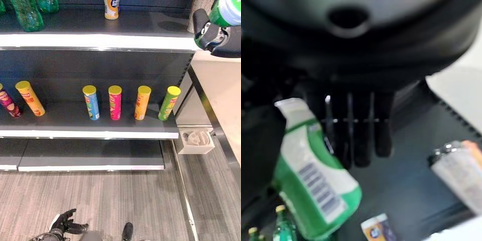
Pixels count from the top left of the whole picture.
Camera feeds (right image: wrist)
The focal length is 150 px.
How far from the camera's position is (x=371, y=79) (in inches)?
2.82

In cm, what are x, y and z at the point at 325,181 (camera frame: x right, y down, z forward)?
(-2.0, 3.4, 8.3)

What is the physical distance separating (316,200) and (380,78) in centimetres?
7.3

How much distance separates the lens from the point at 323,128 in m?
0.120

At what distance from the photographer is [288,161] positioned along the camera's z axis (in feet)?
0.260

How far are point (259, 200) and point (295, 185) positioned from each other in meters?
0.018

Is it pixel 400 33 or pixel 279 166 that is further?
pixel 279 166

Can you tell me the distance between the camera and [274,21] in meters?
0.044

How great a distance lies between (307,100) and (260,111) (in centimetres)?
4.8

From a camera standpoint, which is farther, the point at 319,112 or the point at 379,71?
the point at 319,112

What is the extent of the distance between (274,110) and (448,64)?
0.076m

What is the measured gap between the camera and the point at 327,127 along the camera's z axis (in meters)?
0.118

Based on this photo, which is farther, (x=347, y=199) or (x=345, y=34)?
(x=347, y=199)

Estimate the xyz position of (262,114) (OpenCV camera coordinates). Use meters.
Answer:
(-0.042, -0.002, 0.063)

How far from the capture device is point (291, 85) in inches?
2.93

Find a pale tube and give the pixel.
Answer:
(471,174)

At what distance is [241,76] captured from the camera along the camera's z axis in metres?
0.063

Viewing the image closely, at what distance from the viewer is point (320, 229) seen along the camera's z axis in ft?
0.250
